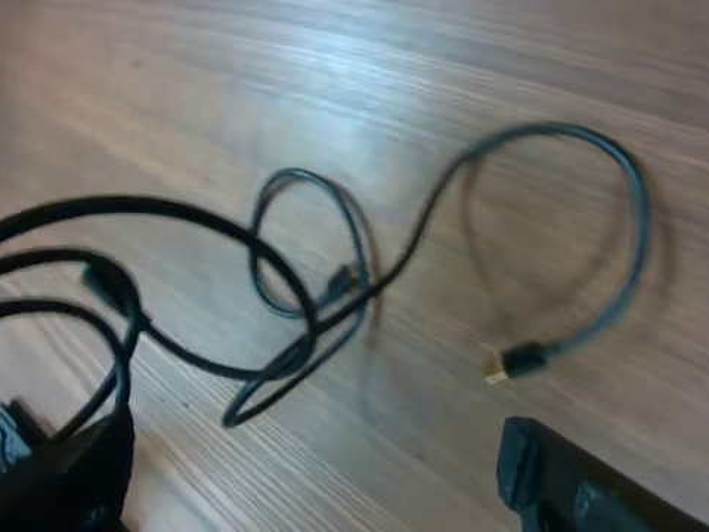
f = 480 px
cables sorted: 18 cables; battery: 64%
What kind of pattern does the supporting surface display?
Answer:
Streaked wood grain
What is the depth value of the plug seen at (516, 359)? [millimeters] No need to be exact. Number only.
Answer:
277
How much more depth does the spot at pixel (355, 491) have than the spot at pixel (616, 170)? [millimeters] No need to be exact. Number only.
Answer:
89
Are the camera and the spot at pixel (158, 43) more than 200 millimeters apart?
Answer:
yes
Distance of the spot at pixel (101, 478) from the lens? [millimeters] No need to be exact. Number only.
Answer:
79
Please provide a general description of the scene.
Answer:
Dark cabling lies in loose, overlapping loops on a brown surface, and a connector with a gold-coloured tip is visible at one end. Dark parts that appear to belong to a gripper intrude at the lower edge of the view. The image is somewhat blurred, and light reflects off the surface.
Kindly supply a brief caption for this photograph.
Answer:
Looped dark cable on a wooden surface
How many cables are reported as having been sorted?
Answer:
The number of cables reported as sorted is 18.
